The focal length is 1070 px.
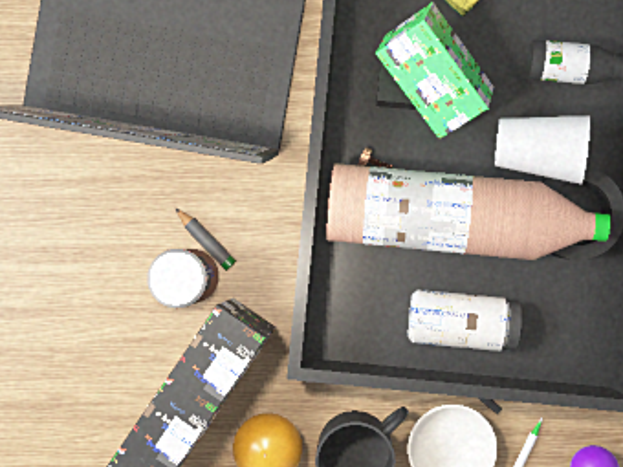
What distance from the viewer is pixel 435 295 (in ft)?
4.105

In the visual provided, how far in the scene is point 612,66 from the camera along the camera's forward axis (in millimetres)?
1259

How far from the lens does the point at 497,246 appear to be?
3.869ft

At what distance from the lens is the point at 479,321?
123.4 cm

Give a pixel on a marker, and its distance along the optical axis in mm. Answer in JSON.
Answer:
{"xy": [206, 240], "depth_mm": 1295}

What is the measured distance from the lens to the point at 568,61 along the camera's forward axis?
1.252 meters

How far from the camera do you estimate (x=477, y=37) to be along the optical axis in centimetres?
130.2

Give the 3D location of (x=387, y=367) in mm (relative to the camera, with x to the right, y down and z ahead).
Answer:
(91, 160, 1284)

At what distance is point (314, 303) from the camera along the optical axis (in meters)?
1.304

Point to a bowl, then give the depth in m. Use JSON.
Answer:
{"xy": [451, 449], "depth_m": 1.294}

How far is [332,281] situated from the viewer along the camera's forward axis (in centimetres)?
130.4

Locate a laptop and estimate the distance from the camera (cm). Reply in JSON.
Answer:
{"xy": [162, 52], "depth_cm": 130.6}
